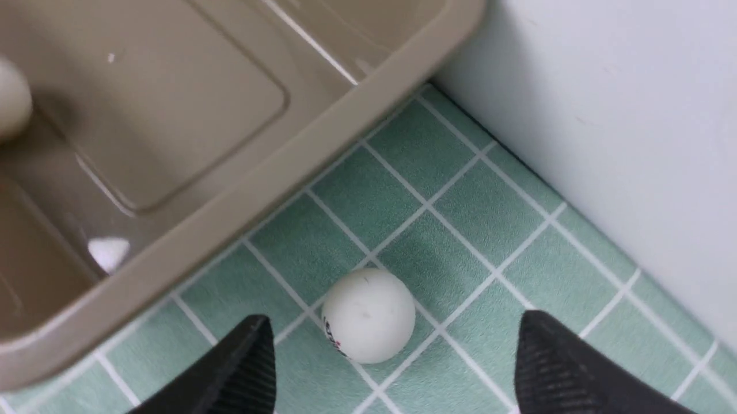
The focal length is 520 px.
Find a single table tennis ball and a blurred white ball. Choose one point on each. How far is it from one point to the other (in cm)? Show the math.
Single table tennis ball: pixel (368, 314), depth ≈ 20.7 cm
Blurred white ball: pixel (11, 97), depth ≈ 24.4 cm
Gap across the image ≈ 19.2 cm
Depth gap = 24.4 - 20.7 = 3.7 cm
Distance = sqrt(gap across the image^2 + depth gap^2) = sqrt(19.2^2 + 3.7^2) = 19.6 cm
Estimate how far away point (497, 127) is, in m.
0.276
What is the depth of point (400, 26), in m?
0.237
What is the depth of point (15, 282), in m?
0.191
